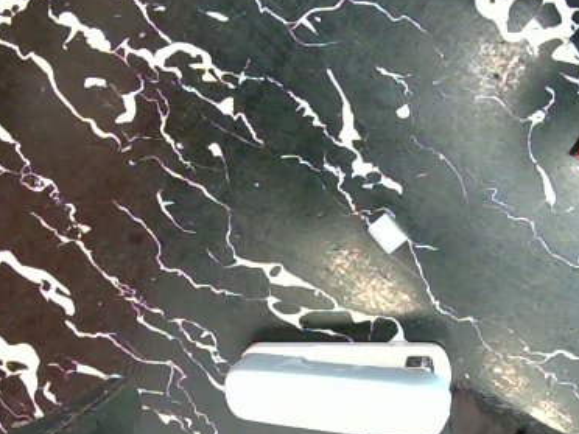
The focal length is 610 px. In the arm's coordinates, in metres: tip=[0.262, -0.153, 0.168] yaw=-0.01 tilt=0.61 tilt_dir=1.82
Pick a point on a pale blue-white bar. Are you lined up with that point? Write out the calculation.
Pale blue-white bar: at (338, 391)
Spot straight below the gripper: (351, 262)
Offset right in the image ≈ 0.000 m
Offset up in the image ≈ -0.048 m
Image right, in the arm's axes = (cos(yaw), sin(yaw)) = (cos(-0.01), sin(-0.01)) = (1.000, -0.010)
Image up, in the arm's axes = (-sin(yaw), cos(yaw)) = (0.010, 1.000)
Move = offset right × image right + offset up × image up = 0.000 × (1.000, -0.010) + (-0.048) × (0.010, 1.000) = (0.000, -0.048) m
Target = tip + move = (0.262, -0.153) + (0.000, -0.048) = (0.262, -0.201) m
Distance to move = √(0.000² + (-0.048)²) = 0.048 m
Lined up (within 0.02 m)? 0.048 ≥ 0.02, so no
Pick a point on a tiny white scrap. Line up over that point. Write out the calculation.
Tiny white scrap: at (388, 234)
Spot straight below the gripper: (351, 262)
Offset right in the image ≈ 0.017 m
Offset up in the image ≈ 0.015 m
Image right, in the arm's axes = (cos(yaw), sin(yaw)) = (cos(-0.01), sin(-0.01)) = (1.000, -0.010)
Image up, in the arm's axes = (-sin(yaw), cos(yaw)) = (0.010, 1.000)
Move = offset right × image right + offset up × image up = 0.017 × (1.000, -0.010) + 0.015 × (0.010, 1.000) = (0.017, 0.015) m
Target = tip + move = (0.262, -0.153) + (0.017, 0.015) = (0.279, -0.138) m
Distance to move = √(0.017² + 0.015²) = 0.023 m
Lined up before the move (within 0.02 m)? 0.023 ≥ 0.02, so no
